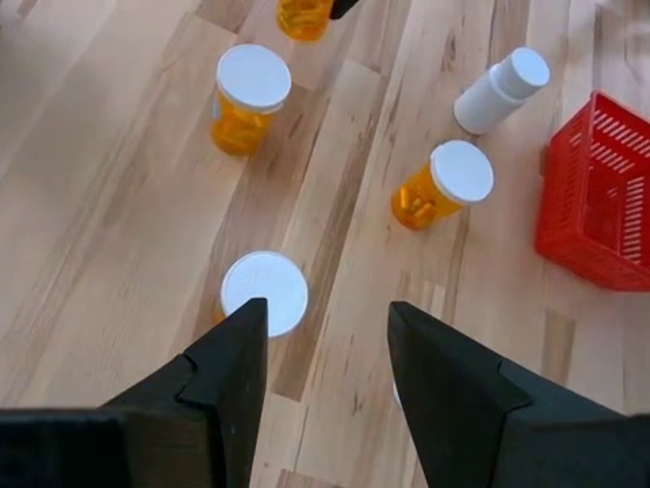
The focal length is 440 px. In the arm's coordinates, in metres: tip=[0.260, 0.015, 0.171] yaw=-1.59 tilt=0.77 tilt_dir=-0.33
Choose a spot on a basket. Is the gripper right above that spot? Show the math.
Basket: at (616, 190)
Spot straight below the gripper: (229, 383)
Error right in the picture ≈ 0.365 m
Error up in the picture ≈ 0.185 m
Picture right, in the arm's axes = (cos(yaw), sin(yaw)) = (cos(-1.59), sin(-1.59)) = (-0.019, -1.000)
Picture up, in the arm's axes = (-sin(yaw), cos(yaw)) = (1.000, -0.019)
Move = error right × picture right + error up × picture up = 0.365 × (-0.019, -1.000) + 0.185 × (1.000, -0.019) = (0.178, -0.369) m
Goal = tip + move = (0.260, 0.015) + (0.178, -0.369) = (0.438, -0.354) m
Length of the move = √(0.178² + (-0.369)²) = 0.410 m
Lined up (within 0.02 m)? 0.410 ≥ 0.02, so no
